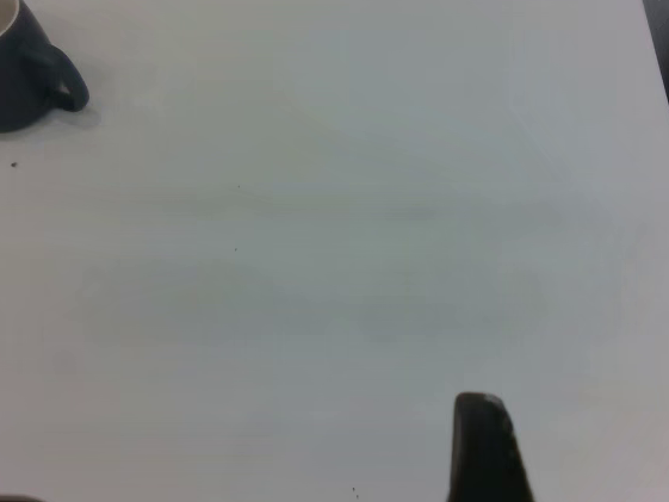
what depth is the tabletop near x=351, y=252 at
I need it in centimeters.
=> About 52.5 cm from the camera.
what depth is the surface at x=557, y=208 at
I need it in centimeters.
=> About 54.3 cm from the camera.
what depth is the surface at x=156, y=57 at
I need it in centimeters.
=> About 61.4 cm from the camera.
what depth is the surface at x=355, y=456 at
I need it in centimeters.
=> About 45.4 cm from the camera.
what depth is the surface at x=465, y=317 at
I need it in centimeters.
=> About 50.0 cm from the camera.
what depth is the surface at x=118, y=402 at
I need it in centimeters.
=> About 47.1 cm from the camera.
